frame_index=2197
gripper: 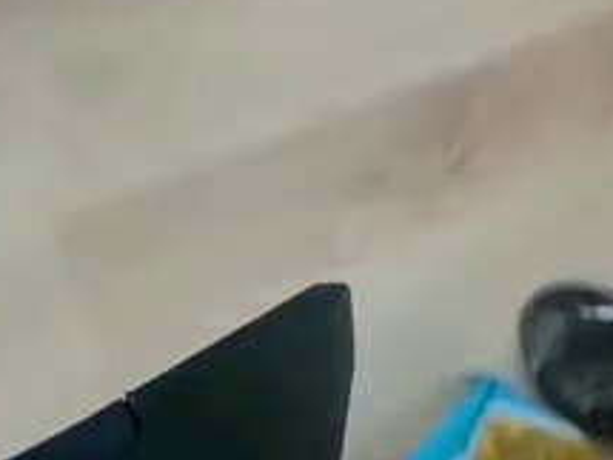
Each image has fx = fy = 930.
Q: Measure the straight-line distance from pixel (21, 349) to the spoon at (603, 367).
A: approx. 6.2 inches
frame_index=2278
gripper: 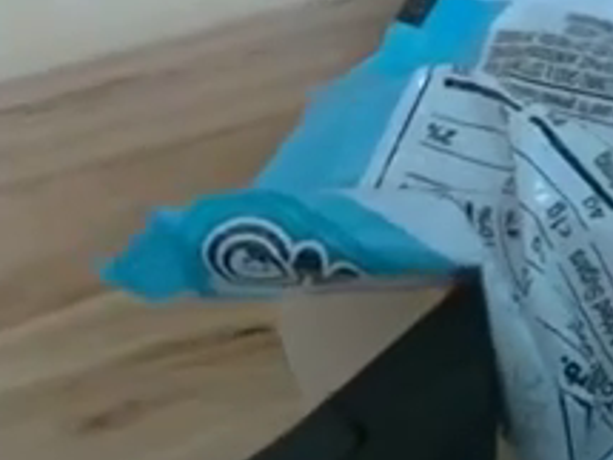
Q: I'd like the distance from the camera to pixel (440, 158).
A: approx. 3.9 inches
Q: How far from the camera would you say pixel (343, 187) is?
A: approx. 4.0 inches
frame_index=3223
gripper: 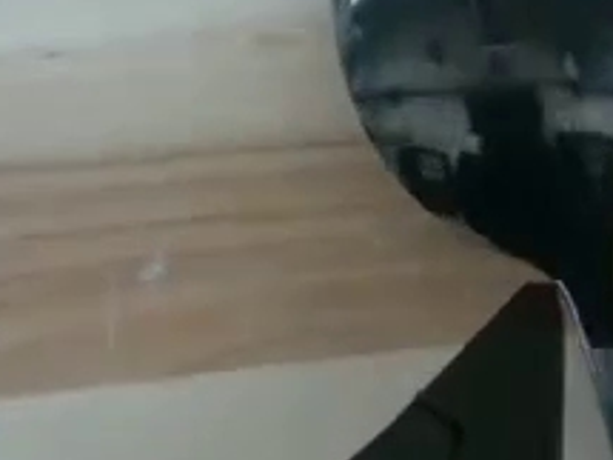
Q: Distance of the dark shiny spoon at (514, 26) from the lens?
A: approx. 3.8 inches
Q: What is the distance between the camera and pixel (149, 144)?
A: approx. 4.7 inches
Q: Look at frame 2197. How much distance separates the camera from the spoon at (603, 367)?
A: approx. 10.1 inches
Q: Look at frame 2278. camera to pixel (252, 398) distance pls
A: approx. 6.3 inches
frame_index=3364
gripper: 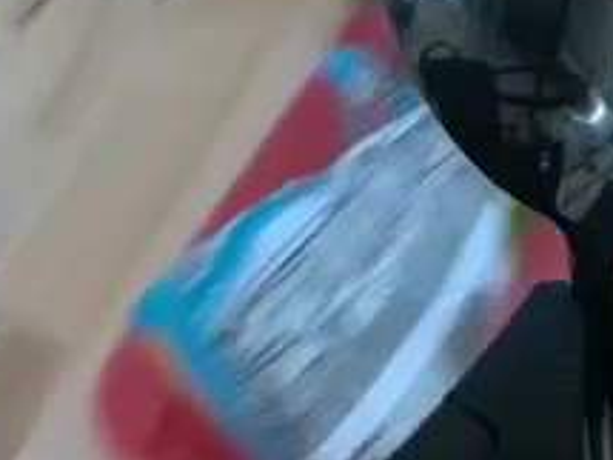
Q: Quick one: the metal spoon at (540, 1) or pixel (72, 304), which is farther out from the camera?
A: pixel (72, 304)
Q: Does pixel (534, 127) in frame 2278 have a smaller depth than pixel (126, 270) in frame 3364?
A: yes
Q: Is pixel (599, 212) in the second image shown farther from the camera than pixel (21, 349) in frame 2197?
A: no
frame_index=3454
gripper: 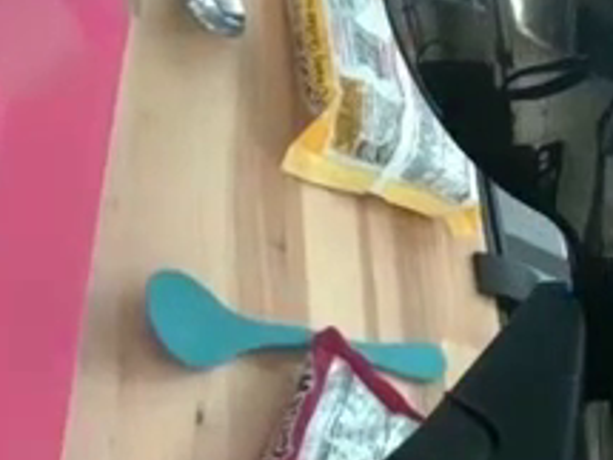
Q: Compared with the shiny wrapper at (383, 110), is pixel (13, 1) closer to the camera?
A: yes
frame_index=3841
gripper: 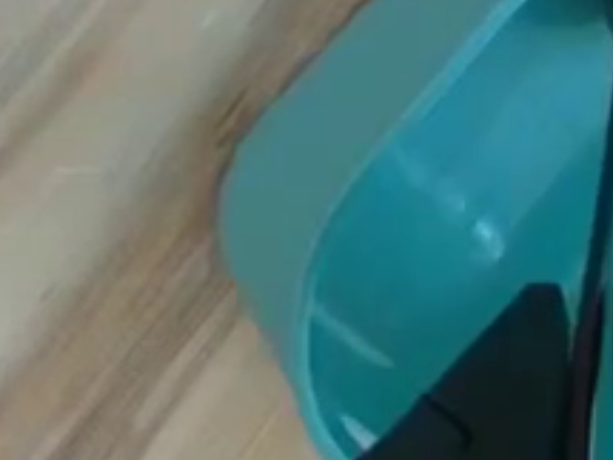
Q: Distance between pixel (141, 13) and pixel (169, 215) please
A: approx. 1.4 inches
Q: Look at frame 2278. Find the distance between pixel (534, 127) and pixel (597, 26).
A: approx. 0.6 inches
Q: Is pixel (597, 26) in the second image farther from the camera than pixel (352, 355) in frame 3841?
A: no
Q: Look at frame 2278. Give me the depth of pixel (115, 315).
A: approx. 6.1 inches
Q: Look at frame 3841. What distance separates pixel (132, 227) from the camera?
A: approx. 6.5 inches
